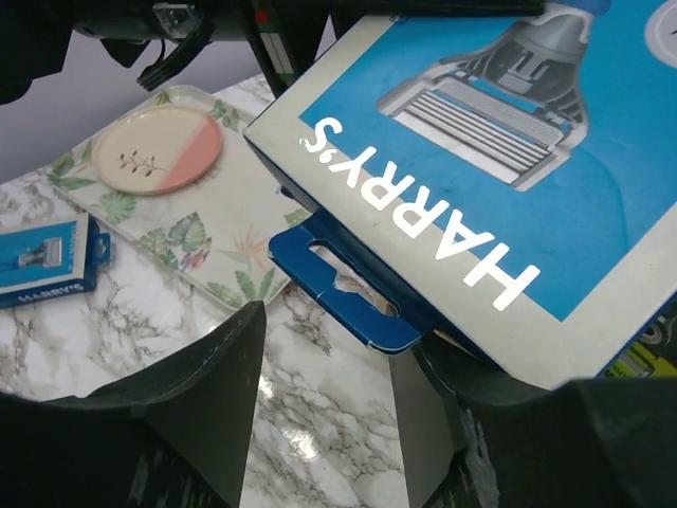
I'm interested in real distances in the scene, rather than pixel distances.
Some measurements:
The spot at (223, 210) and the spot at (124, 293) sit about 18.1 cm from each other.
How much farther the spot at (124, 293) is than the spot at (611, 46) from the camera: 44.8 cm.
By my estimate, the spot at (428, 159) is 11.1 cm from the camera.
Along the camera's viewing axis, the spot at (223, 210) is 62.7 cm out.
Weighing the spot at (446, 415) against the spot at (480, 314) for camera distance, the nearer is the spot at (446, 415).
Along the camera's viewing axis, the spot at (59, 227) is 56.9 cm out.
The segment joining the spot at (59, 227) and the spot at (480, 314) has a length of 63.6 cm.
